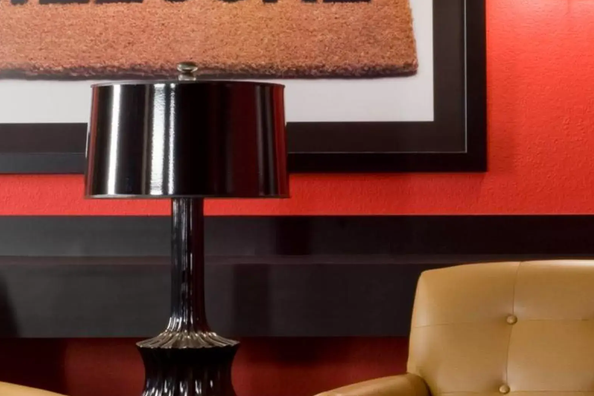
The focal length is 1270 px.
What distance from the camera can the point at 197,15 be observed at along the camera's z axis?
3260mm

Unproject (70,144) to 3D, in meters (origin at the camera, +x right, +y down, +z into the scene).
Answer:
(-0.58, -0.14, 3.26)

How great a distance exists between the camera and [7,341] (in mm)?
3262

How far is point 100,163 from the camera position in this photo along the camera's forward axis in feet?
8.95

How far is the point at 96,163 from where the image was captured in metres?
2.74

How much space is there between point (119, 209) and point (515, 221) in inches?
40.2

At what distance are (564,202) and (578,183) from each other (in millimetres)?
61

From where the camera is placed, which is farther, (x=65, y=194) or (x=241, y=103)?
(x=65, y=194)

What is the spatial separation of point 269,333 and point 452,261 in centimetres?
51

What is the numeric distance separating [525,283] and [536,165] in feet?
1.71

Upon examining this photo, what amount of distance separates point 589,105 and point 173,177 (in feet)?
4.13

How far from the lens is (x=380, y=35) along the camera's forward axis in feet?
10.9

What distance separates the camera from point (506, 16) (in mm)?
3362

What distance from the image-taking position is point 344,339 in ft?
11.0

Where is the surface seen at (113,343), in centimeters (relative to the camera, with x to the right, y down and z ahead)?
(-48, 38, 330)

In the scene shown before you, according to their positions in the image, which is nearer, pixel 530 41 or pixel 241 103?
pixel 241 103

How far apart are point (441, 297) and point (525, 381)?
267mm

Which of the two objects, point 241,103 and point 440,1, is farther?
point 440,1

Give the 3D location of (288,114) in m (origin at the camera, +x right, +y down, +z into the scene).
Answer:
(-0.02, -0.22, 3.30)

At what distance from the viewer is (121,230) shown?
10.6 feet

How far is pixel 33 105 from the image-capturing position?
3256mm
